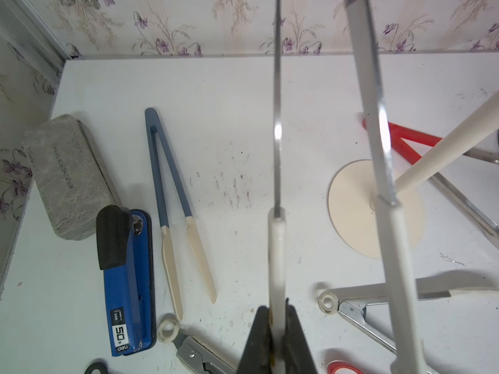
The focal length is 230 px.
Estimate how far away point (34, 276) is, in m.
0.274
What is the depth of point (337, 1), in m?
0.391
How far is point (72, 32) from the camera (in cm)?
37.1
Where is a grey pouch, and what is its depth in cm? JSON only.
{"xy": [74, 184], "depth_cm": 28.7}
